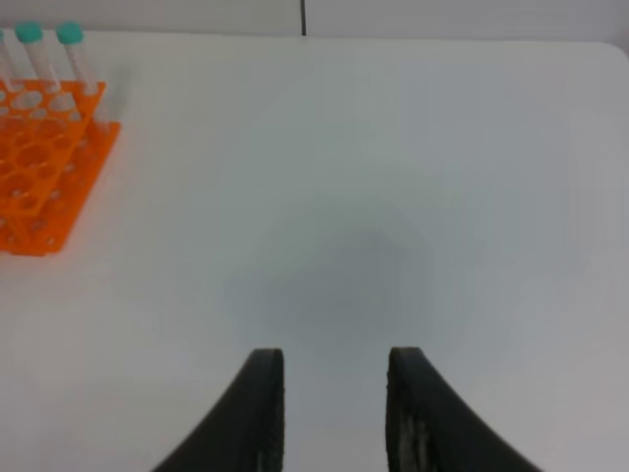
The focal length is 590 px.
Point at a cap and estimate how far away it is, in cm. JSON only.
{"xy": [69, 31], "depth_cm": 45.6}
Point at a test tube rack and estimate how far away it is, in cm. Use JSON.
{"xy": [55, 149], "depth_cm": 45.3}
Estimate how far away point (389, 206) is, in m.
0.475
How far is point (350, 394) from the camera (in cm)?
37.0
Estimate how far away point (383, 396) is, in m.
0.369
